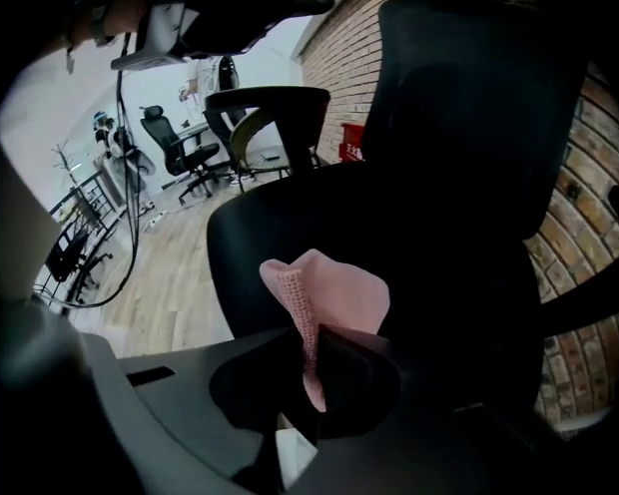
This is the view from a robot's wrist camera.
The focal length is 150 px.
between the spot at [337, 161] and the spot at [237, 148] which is further from camera Answer: the spot at [337, 161]
Which is the far one, the spot at [302, 337] or the spot at [199, 303]? Answer: the spot at [199, 303]
Between the spot at [192, 275] and the spot at [245, 236], which is further from where the shot was taken? Answer: the spot at [192, 275]
Next, the distance between the spot at [302, 337] and the spot at [237, 148]. Answer in cm. Roughly is fine. Write numbers in words. Answer: seventy-three centimetres
what depth is the spot at [248, 258] at
Answer in cm. Roughly is fine. Write numbers in words. Answer: seventeen centimetres
